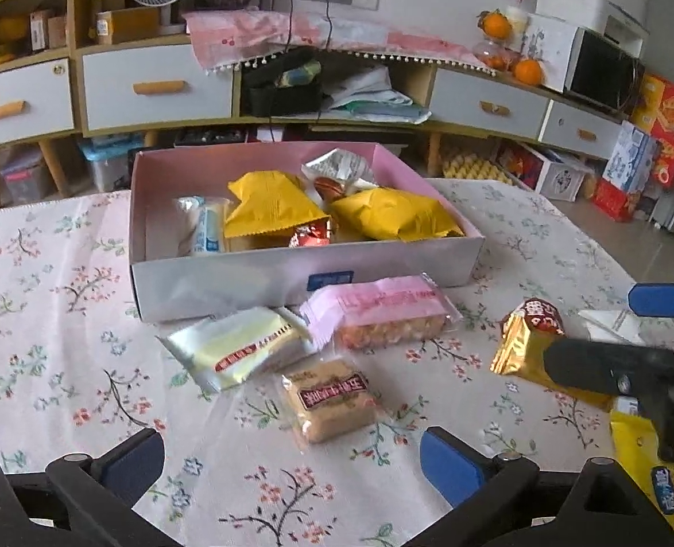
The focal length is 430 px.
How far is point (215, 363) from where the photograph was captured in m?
0.220

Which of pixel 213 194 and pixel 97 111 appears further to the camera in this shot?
pixel 97 111

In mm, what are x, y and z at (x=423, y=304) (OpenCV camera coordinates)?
(54, 18, 264)

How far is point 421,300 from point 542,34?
1.465m

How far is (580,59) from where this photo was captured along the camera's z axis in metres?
1.128

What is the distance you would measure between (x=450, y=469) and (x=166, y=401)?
16.1 cm

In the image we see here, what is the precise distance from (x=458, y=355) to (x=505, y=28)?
4.664ft

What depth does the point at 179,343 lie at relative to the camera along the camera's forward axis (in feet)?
0.751

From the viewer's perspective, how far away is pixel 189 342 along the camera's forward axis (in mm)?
229

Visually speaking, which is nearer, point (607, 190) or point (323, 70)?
point (323, 70)

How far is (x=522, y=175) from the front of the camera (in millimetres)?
1507

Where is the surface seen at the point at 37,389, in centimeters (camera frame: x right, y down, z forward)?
(-17.2, 6.3, 19.6)

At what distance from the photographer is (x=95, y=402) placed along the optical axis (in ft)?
0.654

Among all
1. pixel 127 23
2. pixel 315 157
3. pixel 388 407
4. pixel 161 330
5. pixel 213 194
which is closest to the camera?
pixel 388 407

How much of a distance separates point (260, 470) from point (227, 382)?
4.8 cm

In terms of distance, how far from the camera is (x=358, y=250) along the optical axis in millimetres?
273

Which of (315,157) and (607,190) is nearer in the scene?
(315,157)

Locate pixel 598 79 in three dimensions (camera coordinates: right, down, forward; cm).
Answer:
(93.3, -71.3, 120.2)

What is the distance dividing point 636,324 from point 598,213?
5.132 feet

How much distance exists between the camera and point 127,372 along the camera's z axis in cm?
22.1

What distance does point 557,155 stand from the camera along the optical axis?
1.411m

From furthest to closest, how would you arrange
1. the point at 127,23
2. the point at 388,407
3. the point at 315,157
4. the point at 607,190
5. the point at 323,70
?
the point at 607,190 → the point at 323,70 → the point at 127,23 → the point at 315,157 → the point at 388,407

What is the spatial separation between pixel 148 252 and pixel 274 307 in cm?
11.3
